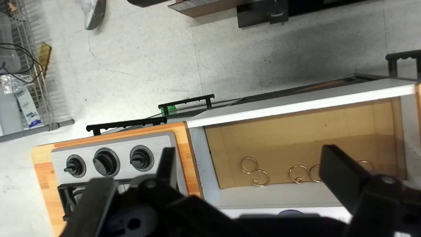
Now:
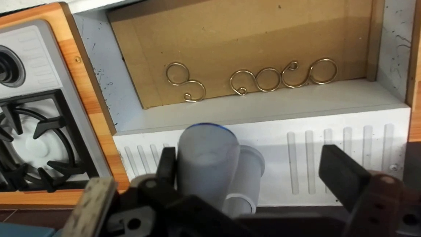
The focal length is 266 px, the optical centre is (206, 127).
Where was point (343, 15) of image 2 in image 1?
[374, 132]
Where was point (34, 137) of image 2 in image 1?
hidden
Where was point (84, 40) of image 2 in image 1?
[193, 143]
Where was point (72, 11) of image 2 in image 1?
[189, 126]
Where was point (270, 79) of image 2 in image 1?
hidden
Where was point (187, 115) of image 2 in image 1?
[257, 197]
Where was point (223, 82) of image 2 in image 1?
[283, 172]
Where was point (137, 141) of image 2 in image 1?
hidden
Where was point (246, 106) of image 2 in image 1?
[303, 193]
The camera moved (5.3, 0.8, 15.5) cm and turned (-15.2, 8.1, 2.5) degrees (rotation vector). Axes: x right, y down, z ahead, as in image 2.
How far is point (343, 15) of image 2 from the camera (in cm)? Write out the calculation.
Same point in image 1: (374, 132)
Lens distortion: small
With the camera's turn undone = (374, 132) rotated by (15.2, -8.1, -2.5) degrees = (328, 56)
Disparity in y = 56 - 15 = 41 px
Pixels from centre = 56 - 127 = -71 px
Depth = (focal length · move down - pixels from centre · move ahead) / disparity = (266 · 0.8 - (-71) · 15.5) / 41 = (212.8 - (-1100.5)) / 41 = 1313.3 / 41 = 32.0 cm
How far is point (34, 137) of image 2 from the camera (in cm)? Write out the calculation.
Same point in image 1: hidden, so can't triangulate
Depth by eye ≈ 34.3 cm
